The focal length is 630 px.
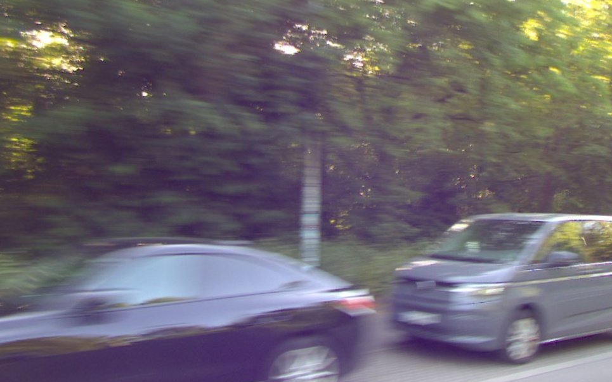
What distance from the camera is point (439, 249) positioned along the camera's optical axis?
29.0 ft

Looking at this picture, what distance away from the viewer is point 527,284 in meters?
7.61

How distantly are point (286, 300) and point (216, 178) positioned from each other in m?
5.47

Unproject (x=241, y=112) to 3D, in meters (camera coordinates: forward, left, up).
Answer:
(9.77, 0.97, 1.14)

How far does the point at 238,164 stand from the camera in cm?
1122

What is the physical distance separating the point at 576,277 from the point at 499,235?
1782 mm

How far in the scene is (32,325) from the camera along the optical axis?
162 inches

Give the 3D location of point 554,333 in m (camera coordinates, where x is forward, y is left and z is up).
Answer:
(7.94, -3.22, -1.78)

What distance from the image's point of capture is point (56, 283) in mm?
4672

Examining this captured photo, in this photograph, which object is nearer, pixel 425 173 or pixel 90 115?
pixel 90 115

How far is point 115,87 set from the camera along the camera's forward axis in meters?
9.15

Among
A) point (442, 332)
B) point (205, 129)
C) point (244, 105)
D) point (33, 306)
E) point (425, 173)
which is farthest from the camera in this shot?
point (425, 173)

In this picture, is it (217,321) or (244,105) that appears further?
(244,105)

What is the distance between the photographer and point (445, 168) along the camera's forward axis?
72.5 ft

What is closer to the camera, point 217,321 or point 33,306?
point 33,306

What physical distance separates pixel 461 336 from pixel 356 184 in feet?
18.9

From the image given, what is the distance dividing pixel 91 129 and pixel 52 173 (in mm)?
1240

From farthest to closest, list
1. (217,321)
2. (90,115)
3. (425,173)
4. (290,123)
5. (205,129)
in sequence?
(425,173) → (290,123) → (205,129) → (90,115) → (217,321)

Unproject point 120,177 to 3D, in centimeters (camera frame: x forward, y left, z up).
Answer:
(983, 284, 18)

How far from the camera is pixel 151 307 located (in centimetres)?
464

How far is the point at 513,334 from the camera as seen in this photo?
24.3 feet

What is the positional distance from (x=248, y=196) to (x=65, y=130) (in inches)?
145

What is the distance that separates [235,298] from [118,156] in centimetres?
628
